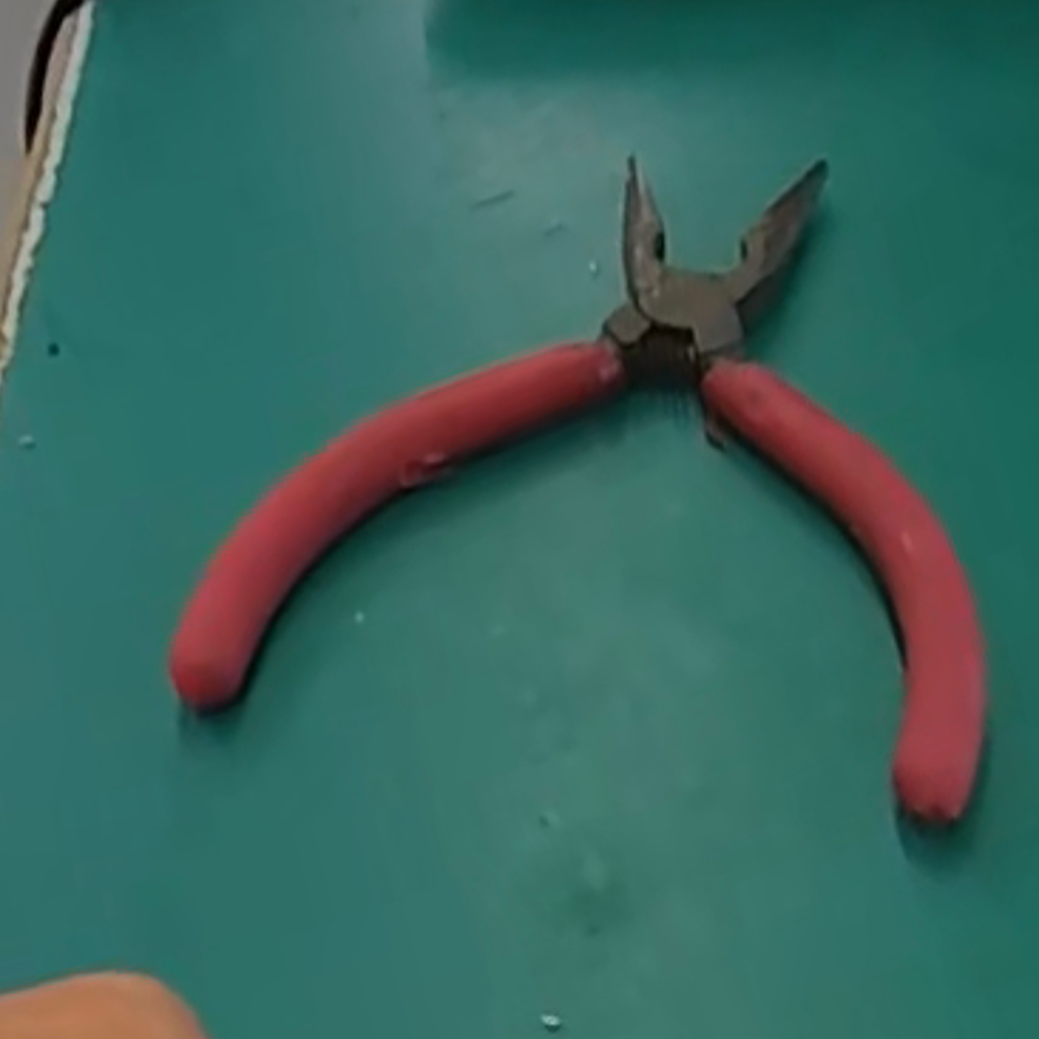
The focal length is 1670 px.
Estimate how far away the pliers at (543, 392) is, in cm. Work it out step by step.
Opposite edges: (167, 657), (986, 657)
Actual size across the view ≈ 10.9 cm
Size in the image = 986 − 167 = 819 px
Distance from the camera = focal length × actual size / size in the image = 1670 × 10.9 / 819 = 22.2 cm
